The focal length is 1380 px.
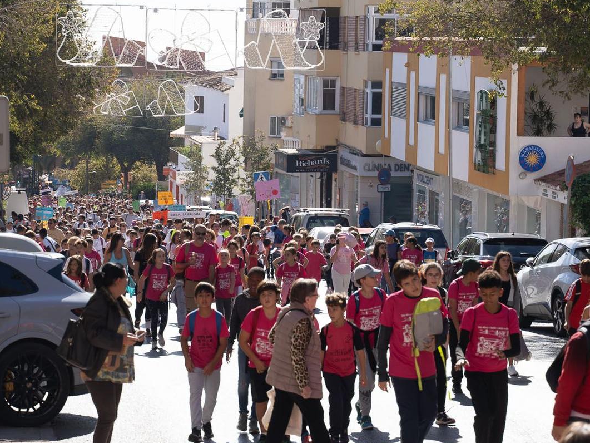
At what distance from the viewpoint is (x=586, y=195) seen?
34.9 meters

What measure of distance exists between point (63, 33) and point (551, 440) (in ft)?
98.2

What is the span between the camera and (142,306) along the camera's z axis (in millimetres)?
23218

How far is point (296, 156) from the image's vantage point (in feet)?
209

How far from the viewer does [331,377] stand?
12.0m

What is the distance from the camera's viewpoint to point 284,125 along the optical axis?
76630 millimetres

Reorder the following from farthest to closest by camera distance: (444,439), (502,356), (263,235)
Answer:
(263,235) > (444,439) > (502,356)

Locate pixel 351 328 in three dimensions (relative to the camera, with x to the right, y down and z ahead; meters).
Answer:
(0.48, 0.93, 12.04)

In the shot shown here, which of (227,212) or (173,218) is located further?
(227,212)

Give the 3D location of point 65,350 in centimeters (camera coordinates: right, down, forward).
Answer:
(-177, 100, 1066)

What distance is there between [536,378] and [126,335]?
29.7 ft

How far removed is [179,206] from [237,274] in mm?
43166

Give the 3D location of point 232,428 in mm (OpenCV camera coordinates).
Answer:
(-642, 2108, 14139)

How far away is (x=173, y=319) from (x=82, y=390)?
14560 millimetres

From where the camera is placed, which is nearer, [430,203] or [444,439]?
[444,439]

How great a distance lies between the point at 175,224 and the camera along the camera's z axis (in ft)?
154

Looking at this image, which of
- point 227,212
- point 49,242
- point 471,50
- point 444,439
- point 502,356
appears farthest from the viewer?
point 227,212

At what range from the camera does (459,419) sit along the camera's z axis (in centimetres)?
1473

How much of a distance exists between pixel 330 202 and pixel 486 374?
55926 mm

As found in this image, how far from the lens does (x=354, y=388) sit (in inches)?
495

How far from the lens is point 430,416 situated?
424 inches

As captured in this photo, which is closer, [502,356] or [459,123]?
[502,356]

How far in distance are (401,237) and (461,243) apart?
10.6 feet
